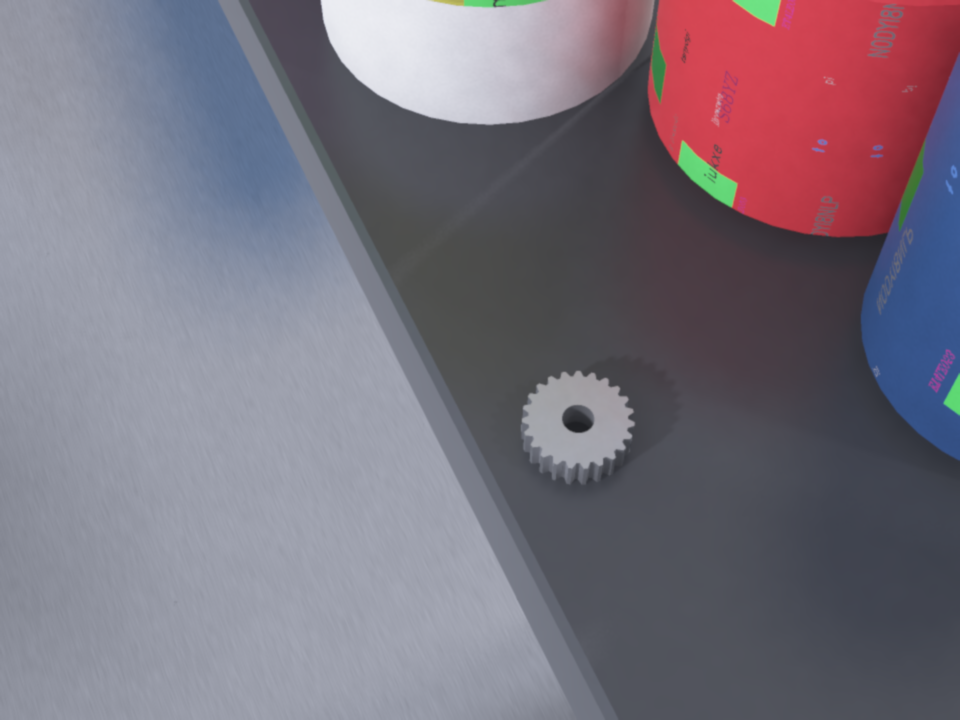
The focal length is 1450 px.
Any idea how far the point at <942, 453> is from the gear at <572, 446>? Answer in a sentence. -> The 3D distance between the point at <942, 453> and the gear at <572, 446> comes to 81 mm.
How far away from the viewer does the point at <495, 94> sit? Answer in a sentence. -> Measured from the camera, the point at <495, 94> is 353 mm away.
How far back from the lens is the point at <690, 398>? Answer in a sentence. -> The camera is separated from the point at <690, 398> by 320 mm.
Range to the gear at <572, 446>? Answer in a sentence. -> From the viewpoint of this photo, the gear at <572, 446> is 306 mm away.
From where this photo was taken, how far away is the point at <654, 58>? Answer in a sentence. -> In camera coordinates, the point at <654, 58> has a depth of 347 mm.
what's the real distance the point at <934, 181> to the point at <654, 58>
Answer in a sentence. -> The segment joining the point at <934, 181> and the point at <654, 58> has a length of 96 mm.
